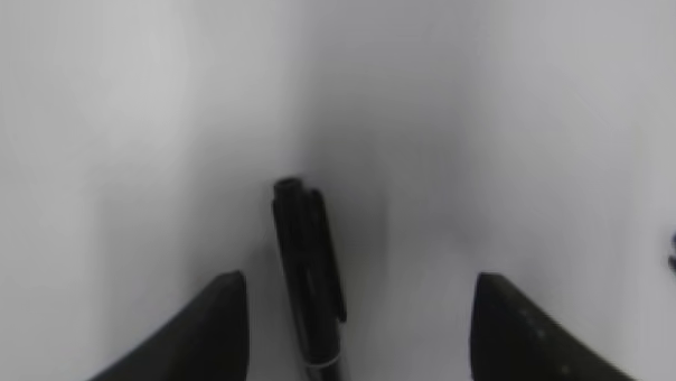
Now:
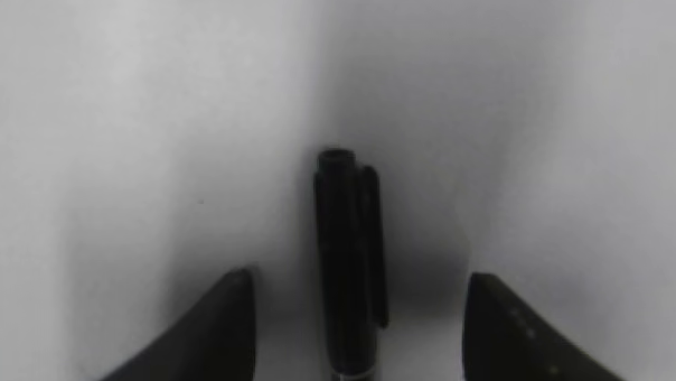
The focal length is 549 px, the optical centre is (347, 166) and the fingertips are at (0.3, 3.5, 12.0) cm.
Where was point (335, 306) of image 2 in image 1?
[299, 305]
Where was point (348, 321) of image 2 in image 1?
[311, 316]
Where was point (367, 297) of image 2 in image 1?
[325, 296]
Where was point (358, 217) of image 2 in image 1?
[310, 231]
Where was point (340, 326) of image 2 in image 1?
[305, 322]
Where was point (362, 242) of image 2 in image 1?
[315, 250]
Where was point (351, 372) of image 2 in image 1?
[318, 361]
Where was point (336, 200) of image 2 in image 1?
[290, 217]
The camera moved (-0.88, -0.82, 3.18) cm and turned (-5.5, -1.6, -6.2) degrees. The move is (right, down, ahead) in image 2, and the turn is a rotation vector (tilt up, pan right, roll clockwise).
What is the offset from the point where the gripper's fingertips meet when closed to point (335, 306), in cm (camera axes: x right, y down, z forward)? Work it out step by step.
Match in image 1: (299, 305)
Lens distortion: small
With the camera's turn undone = (299, 305) rotated by (5.5, 1.6, 6.2) degrees = (304, 245)
Disparity in y = 245 − 306 = -61 px
Pixels from centre = 245 − 166 = 79 px
Depth = (focal length × move down − pixels from centre × move ahead) ÷ disparity = (549 × (-0.82) − 79 × 3.18) ÷ (-61) = (-450.18 − 251.22) ÷ (-61) = -701.4 ÷ (-61) = 11.5 cm
Right of the camera = (x − centre x) × depth ÷ focal length = (335 − 347) × 11.5 ÷ 549 = -0.3 cm
Down from the camera = (y − centre y) × depth ÷ focal length = (306 − 166) × 11.5 ÷ 549 = 2.9 cm
From the fingertips = (right, down, depth) − fingertips = (-0.3, 2.9, 11.5) − (0.3, 3.5, 12.0) = (-0.6, -0.6, -0.5) cm
If I closed now, would that point be between the fingertips? yes
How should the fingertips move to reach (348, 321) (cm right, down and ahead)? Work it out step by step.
Match in image 1: (311, 316)
Lens distortion: small
With the camera's turn undone = (311, 316) rotated by (5.5, 1.6, 6.2) degrees = (314, 257)
Disparity in y = 257 − 321 = -64 px
Pixels from centre = 257 − 166 = 91 px
Depth = (focal length × move down − pixels from centre × move ahead) ÷ disparity = (549 × (-0.82) − 91 × 3.18) ÷ (-64) = (-450.18 − 289.38) ÷ (-64) = -739.56 ÷ (-64) = 11.6 cm
Right of the camera = (x − centre x) × depth ÷ focal length = (348 − 347) × 11.6 ÷ 549 = 0.0 cm
Down from the camera = (y − centre y) × depth ÷ focal length = (321 − 166) × 11.6 ÷ 549 = 3.3 cm
From the fingertips = (right, down, depth) − fingertips = (0.0, 3.3, 11.6) − (0.3, 3.5, 12.0) = (-0.3, -0.2, -0.4) cm
If I closed now, would that point be between the fingertips? yes
